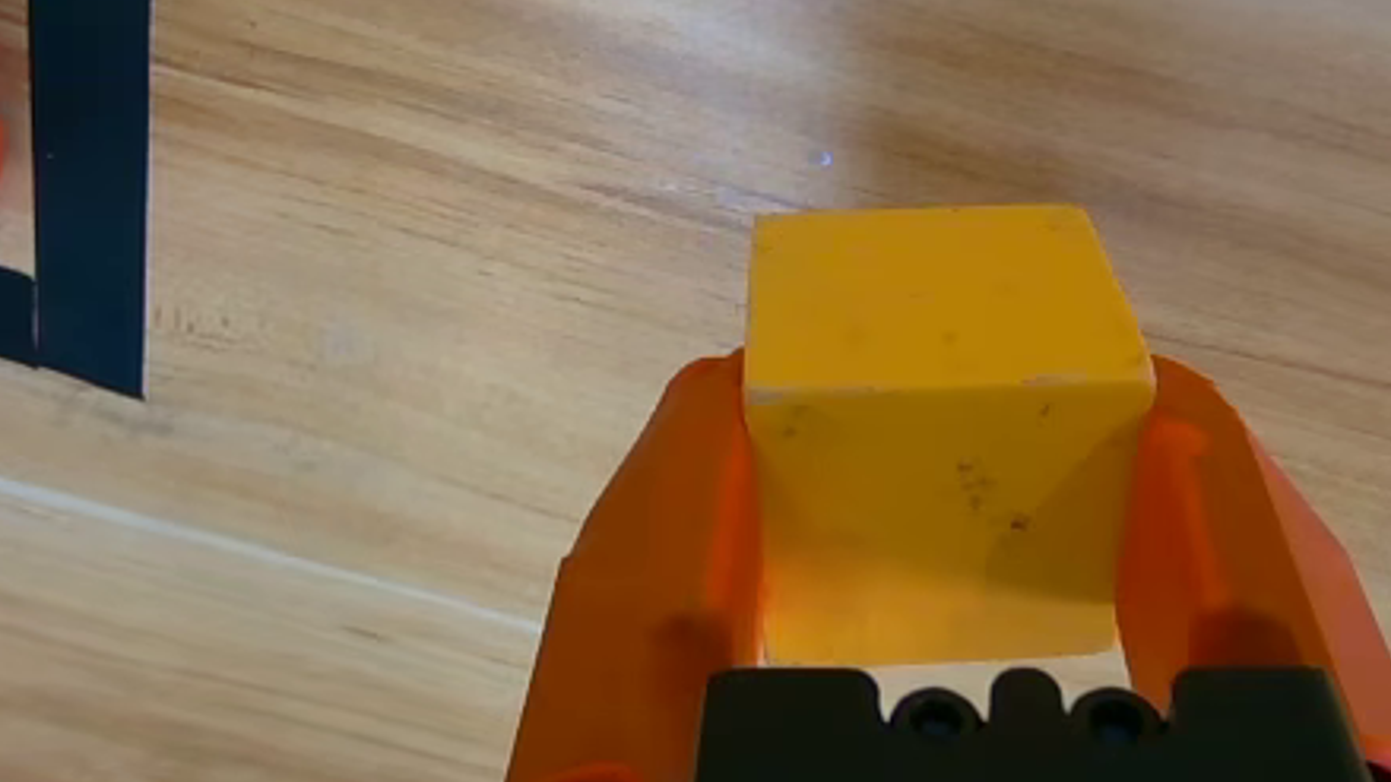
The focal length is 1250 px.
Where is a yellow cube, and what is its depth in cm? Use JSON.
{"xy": [942, 359], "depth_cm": 12.6}
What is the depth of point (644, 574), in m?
0.106
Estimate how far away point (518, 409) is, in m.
0.227
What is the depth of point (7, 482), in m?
0.243
